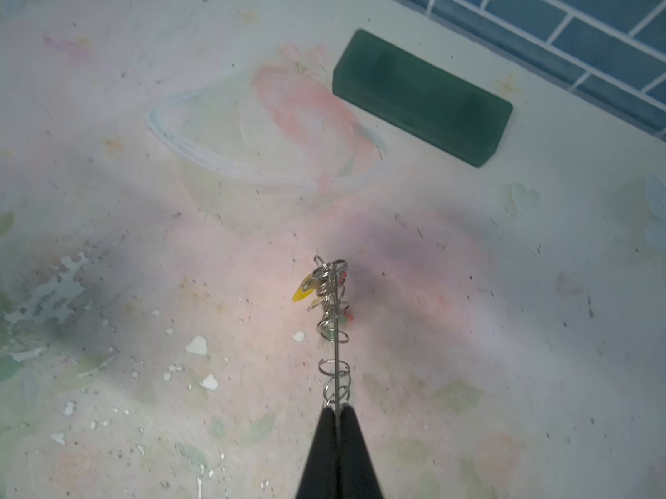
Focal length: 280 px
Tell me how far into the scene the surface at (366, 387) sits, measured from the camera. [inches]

Roughly 10.8 inches from the viewpoint.

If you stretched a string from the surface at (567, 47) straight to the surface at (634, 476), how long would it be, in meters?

Around 0.452 meters, point to point.

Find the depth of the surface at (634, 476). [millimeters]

Somewhere near 269 millimeters.

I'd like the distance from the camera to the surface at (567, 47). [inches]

The depth is 13.9 inches.

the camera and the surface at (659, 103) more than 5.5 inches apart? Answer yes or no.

yes

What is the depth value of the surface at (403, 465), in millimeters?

Close to 261 millimeters.

